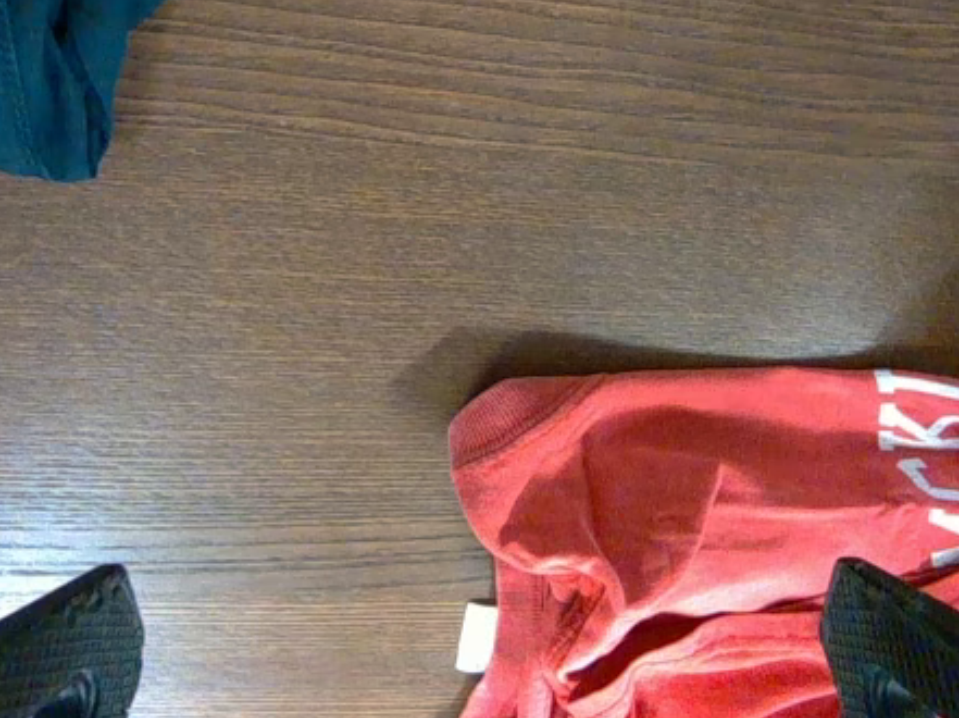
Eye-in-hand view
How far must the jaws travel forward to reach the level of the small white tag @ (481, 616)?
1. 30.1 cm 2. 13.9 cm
2
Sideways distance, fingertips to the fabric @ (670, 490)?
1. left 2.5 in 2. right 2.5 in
2
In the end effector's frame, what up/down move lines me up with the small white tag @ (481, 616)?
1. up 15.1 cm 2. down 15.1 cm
2
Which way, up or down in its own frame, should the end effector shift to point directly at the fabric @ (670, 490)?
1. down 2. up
1
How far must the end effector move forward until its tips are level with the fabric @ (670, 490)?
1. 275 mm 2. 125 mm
2
